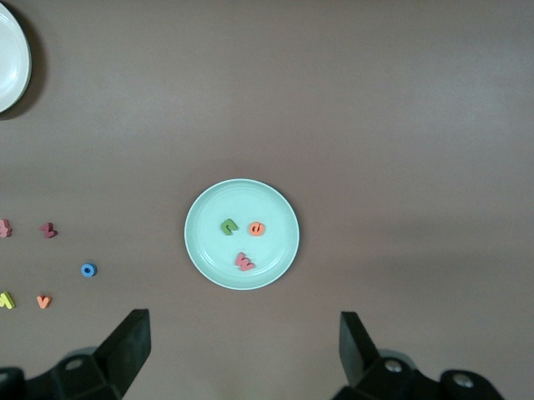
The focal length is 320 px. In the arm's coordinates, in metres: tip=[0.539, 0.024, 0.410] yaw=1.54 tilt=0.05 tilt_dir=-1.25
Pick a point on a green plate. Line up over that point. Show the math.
Green plate: pixel (271, 204)
Spot straight below the gripper: (271, 204)
Error right in the picture ≈ 0.000 m
Error up in the picture ≈ 0.000 m
Picture right, in the arm's axes = (cos(yaw), sin(yaw)) = (cos(1.54), sin(1.54)) = (0.031, 1.000)
Picture up, in the arm's axes = (-sin(yaw), cos(yaw)) = (-1.000, 0.031)
Move = error right × picture right + error up × picture up = 0.000 × (0.031, 1.000) + 0.000 × (-1.000, 0.031) = (0.000, 0.000) m
New position = tip + move = (0.539, 0.024) + (0.000, 0.000) = (0.539, 0.024) m
Distance to move = √(0.000² + 0.000²) = 0.000 m
Lined up to begin with (within 0.02 m)? 0.000 < 0.02, so yes
